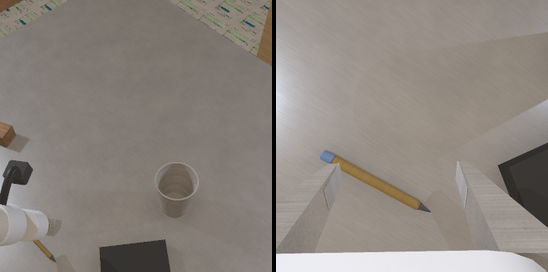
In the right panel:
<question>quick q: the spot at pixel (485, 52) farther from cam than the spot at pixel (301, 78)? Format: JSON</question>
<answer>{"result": true}</answer>
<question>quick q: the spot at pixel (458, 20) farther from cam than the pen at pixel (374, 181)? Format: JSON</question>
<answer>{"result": true}</answer>
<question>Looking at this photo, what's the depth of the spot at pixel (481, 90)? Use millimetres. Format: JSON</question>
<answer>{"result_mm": 232}</answer>
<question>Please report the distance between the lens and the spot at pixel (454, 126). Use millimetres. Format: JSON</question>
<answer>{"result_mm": 224}</answer>
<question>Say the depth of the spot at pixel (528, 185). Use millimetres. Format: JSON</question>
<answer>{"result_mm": 210}</answer>
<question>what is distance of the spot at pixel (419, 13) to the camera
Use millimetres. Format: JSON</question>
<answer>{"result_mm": 226}</answer>
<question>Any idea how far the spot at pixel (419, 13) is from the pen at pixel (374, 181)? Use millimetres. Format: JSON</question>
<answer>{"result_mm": 186}</answer>
